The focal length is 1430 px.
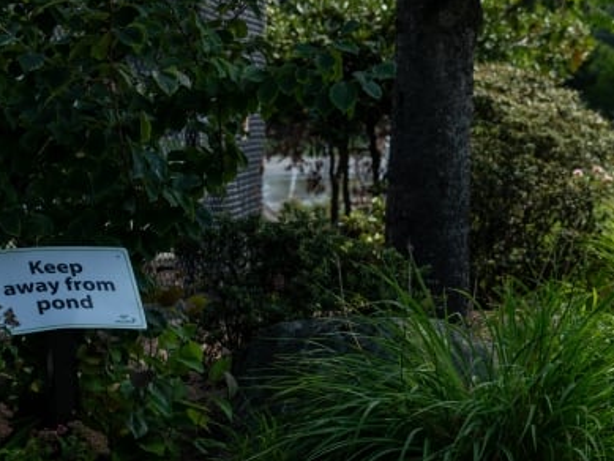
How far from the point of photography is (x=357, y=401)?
524 centimetres

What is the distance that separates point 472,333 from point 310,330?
919 mm

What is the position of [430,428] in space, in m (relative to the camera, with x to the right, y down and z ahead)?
(0.44, 0.72, 5.16)

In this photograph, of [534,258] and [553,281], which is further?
[534,258]

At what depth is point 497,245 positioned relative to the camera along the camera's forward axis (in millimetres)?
9823

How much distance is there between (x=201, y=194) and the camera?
18.2 ft

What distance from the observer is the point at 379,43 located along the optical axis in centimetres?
1201

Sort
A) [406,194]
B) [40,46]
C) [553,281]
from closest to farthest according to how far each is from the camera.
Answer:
[40,46], [553,281], [406,194]

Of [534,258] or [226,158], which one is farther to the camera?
[534,258]

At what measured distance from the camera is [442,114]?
8.03m

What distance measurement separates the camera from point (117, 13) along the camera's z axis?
502 centimetres

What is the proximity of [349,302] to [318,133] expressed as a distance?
18.3ft

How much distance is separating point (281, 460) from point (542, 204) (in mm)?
4957

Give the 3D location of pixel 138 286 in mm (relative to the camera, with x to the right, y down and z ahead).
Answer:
(-606, 202, 5216)

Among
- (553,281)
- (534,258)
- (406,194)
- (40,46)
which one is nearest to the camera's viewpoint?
(40,46)

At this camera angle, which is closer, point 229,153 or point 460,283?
point 229,153

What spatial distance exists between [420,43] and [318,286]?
70.5 inches

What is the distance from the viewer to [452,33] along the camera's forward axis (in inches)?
314

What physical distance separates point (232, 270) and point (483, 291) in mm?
2997

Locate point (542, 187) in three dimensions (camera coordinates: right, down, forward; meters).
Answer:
(1.61, -0.30, 9.76)

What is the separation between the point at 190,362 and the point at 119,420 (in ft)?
1.12

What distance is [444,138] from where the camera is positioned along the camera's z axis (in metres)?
8.05

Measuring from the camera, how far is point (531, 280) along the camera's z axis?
962 cm
